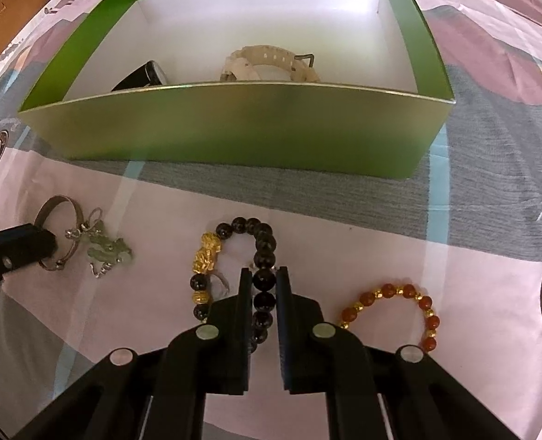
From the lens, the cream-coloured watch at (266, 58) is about 18 centimetres away.
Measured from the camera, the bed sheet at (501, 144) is 16 centimetres away.
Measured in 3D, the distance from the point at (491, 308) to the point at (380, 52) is 21 centimetres.
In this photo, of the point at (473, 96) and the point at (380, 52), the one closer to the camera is the point at (473, 96).
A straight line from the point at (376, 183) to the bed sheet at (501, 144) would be 12 centimetres long.
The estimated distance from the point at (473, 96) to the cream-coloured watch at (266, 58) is 17 centimetres.
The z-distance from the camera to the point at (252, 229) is 16 centimetres.
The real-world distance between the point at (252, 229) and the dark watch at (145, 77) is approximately 15 centimetres.
